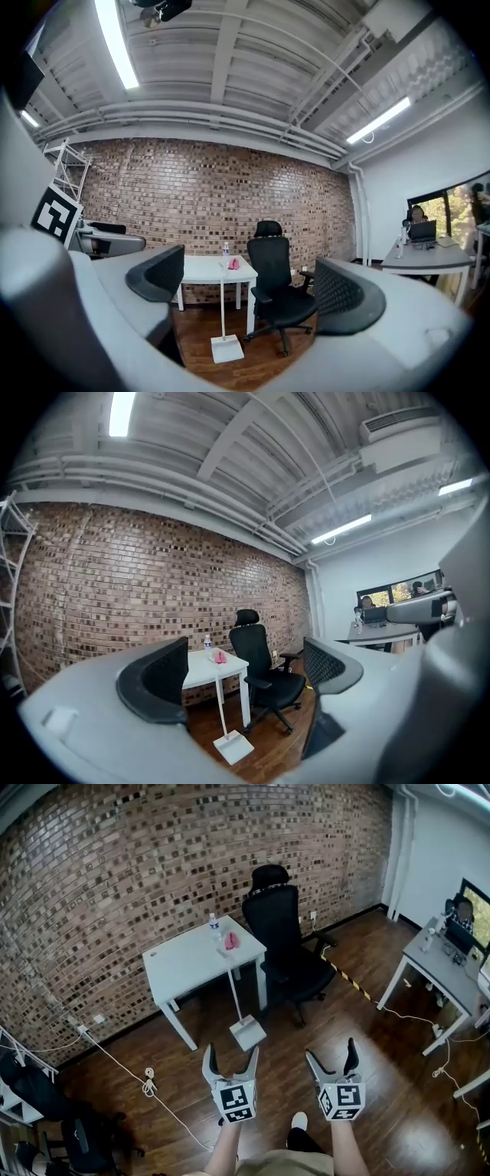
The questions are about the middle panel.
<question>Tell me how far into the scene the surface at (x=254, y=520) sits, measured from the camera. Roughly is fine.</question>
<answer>Roughly 176 centimeters from the viewpoint.</answer>
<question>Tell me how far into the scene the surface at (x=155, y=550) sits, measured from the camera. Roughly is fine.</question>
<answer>Roughly 104 centimeters from the viewpoint.</answer>
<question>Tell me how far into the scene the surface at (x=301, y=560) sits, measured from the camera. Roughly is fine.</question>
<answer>Roughly 279 centimeters from the viewpoint.</answer>
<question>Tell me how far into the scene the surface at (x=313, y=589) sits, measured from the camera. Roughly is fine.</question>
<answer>Roughly 318 centimeters from the viewpoint.</answer>
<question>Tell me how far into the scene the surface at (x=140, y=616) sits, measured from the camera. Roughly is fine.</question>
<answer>Roughly 84 centimeters from the viewpoint.</answer>
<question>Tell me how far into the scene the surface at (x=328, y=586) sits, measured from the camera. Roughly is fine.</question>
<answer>Roughly 266 centimeters from the viewpoint.</answer>
